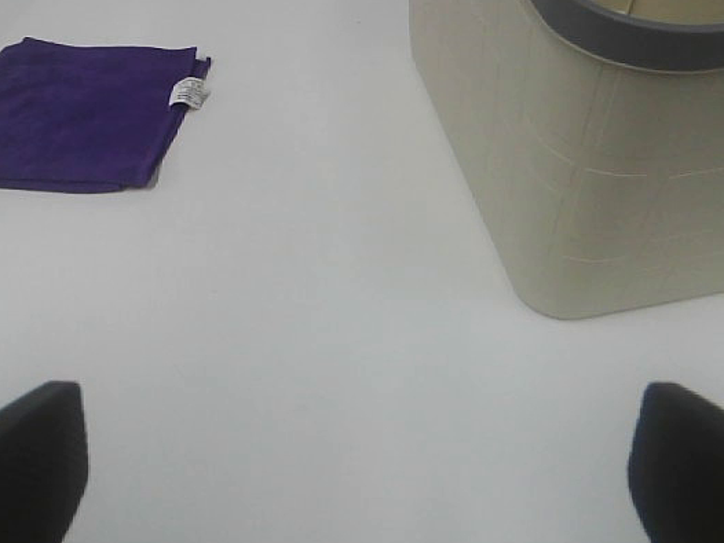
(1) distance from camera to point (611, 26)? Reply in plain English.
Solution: The depth is 26.4 centimeters.
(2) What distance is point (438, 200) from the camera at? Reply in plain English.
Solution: Looks like 49.8 centimeters.
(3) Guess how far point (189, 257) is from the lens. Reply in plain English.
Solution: 46.7 centimeters from the camera.
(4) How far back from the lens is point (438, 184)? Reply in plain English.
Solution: Around 50.8 centimeters.
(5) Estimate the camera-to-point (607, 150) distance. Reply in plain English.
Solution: I'd estimate 31.3 centimeters.
